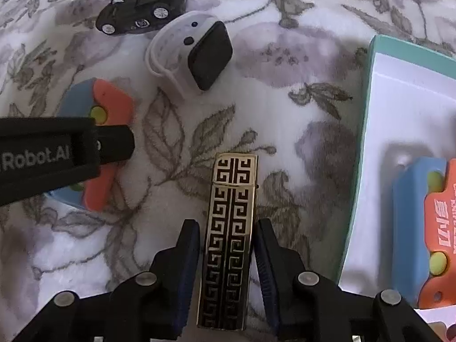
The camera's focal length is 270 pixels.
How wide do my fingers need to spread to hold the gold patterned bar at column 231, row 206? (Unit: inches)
0.7 in.
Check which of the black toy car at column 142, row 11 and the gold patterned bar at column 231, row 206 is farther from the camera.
The black toy car.
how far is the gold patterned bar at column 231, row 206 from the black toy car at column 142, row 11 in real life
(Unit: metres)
0.144 m.
